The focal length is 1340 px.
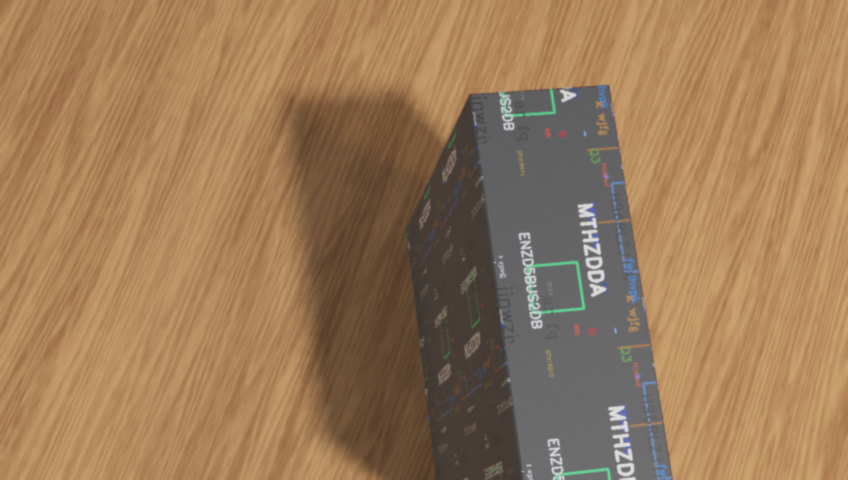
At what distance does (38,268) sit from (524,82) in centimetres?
29.5

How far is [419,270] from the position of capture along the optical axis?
71.9cm

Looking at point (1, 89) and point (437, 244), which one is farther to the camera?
point (1, 89)

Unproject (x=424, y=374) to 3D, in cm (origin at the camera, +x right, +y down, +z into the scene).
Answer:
(0.0, 7.3, 73.2)

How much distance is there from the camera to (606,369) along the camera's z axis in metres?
0.527

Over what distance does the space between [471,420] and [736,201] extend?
26.5cm

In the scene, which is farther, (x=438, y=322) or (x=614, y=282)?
(x=438, y=322)

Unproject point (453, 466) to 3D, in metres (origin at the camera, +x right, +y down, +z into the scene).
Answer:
(0.015, 0.112, 0.664)

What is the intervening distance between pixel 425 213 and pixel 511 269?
15.7 centimetres

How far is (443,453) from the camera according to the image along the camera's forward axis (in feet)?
2.266

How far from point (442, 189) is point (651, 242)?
0.191 meters

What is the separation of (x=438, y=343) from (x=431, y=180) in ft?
0.275

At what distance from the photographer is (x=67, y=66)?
2.472ft

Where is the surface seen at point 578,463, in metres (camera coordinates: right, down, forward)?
(0.059, 0.086, 0.517)

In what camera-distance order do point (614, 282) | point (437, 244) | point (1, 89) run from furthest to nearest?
point (1, 89)
point (437, 244)
point (614, 282)

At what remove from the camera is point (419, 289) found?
0.725m

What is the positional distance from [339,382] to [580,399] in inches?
9.18

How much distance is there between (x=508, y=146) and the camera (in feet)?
1.789

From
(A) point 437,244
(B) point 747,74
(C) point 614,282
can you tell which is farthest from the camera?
(B) point 747,74

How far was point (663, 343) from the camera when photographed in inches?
29.91

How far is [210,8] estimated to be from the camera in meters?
0.774

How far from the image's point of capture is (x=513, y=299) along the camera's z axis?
1.737ft

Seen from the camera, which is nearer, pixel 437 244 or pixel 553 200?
pixel 553 200
